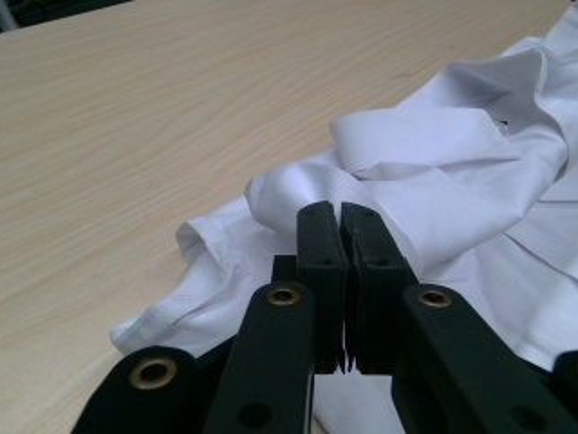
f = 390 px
Operator: How far back from the lens is the surface at [259, 310]?
A) 39 mm
B) 68 mm
Robot: B
Operator: How far back from the lens is the surface at [174, 199]?
A) 250 mm
B) 64 mm
C) 126 mm
Robot: A
Operator: How far back from the lens is the surface at [383, 31]?
A) 429 mm
B) 919 mm
C) 201 mm
Robot: A
Operator: How far back from the lens is the surface at [329, 272]?
A) 164 mm
B) 78 mm
Robot: B
Operator: How far back from the lens is the surface at [419, 342]?
A) 63 mm
B) 35 mm
C) 19 mm
D) 116 mm
Robot: A
Operator: How far back from the lens is the surface at [91, 53]?
A) 101 mm
B) 52 mm
C) 193 mm
D) 372 mm
Robot: D
Operator: Tell me the distance from the viewpoint to the surface at [568, 402].
A) 54 mm
B) 81 mm
Robot: A
Operator: What's the straight distance from the surface at [174, 199] over to the surface at [259, 310]?
A) 363 mm
B) 196 mm
Robot: B
